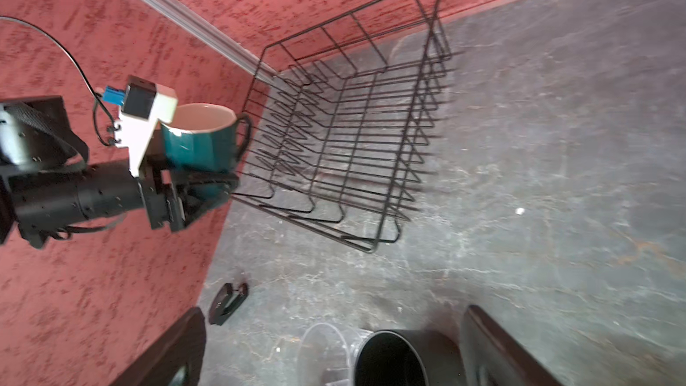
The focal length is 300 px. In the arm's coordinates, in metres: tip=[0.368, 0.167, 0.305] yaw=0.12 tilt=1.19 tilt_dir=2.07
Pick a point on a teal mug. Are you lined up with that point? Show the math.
Teal mug: pixel (200, 135)
Going straight down, the gripper lands at: (543, 351)
Offset right in the image ≈ -0.204 m
Offset up in the image ≈ 0.182 m
Image right, in the arm's axes = (cos(yaw), sin(yaw)) = (cos(0.12), sin(0.12)) = (0.993, 0.120)
Image up, in the arm's axes = (-sin(yaw), cos(yaw)) = (-0.120, 0.993)
Move = offset right × image right + offset up × image up = -0.204 × (0.993, 0.120) + 0.182 × (-0.120, 0.993) = (-0.224, 0.156) m
Goal = tip + move = (0.368, 0.167) + (-0.224, 0.156) = (0.144, 0.323) m
Distance to move = √((-0.224)² + 0.156²) = 0.273 m
Lined up (within 0.02 m)? 0.273 ≥ 0.02, so no
